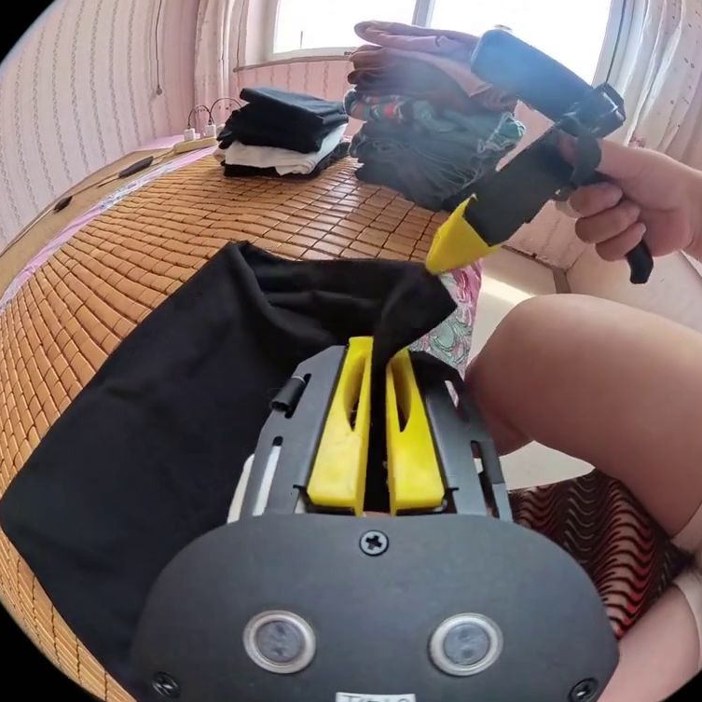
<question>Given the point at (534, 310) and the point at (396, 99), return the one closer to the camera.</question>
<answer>the point at (534, 310)</answer>
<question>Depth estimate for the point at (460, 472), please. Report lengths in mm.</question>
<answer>63 mm</answer>
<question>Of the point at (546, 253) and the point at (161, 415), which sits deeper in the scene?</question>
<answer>the point at (546, 253)</answer>
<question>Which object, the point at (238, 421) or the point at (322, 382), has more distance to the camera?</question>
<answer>the point at (238, 421)</answer>
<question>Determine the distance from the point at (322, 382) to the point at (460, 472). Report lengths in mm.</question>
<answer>54 mm</answer>
